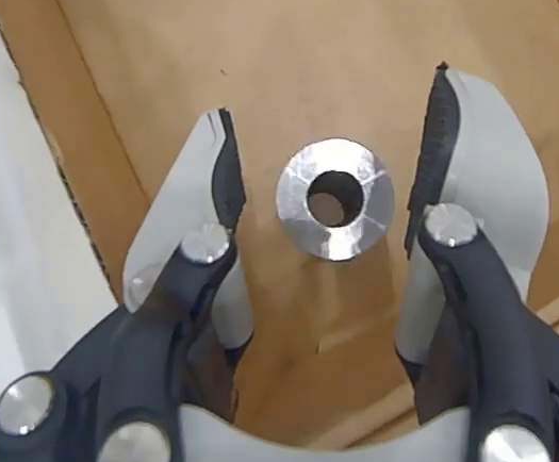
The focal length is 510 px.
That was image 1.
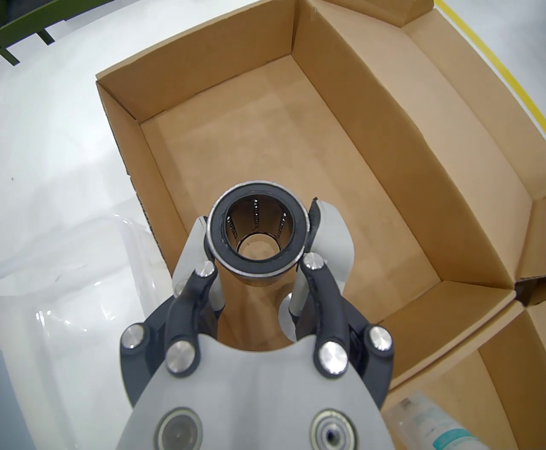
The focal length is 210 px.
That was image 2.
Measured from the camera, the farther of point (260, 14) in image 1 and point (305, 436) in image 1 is point (260, 14) in image 1.
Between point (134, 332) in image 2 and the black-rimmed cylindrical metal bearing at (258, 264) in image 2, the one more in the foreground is point (134, 332) in image 2.
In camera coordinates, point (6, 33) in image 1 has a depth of 14.9 cm.
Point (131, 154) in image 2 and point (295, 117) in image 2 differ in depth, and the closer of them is point (131, 154) in image 2.
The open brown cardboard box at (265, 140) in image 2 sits 21.9 cm from the camera.
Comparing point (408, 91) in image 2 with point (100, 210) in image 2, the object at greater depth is point (100, 210) in image 2.
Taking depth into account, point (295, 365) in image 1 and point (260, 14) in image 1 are 14.2 cm apart.
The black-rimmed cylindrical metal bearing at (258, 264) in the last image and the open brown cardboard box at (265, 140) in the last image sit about 15.9 cm from each other.
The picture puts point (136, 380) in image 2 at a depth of 5.7 cm.
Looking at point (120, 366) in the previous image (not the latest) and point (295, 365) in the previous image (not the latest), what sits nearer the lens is point (120, 366) in the previous image (not the latest).
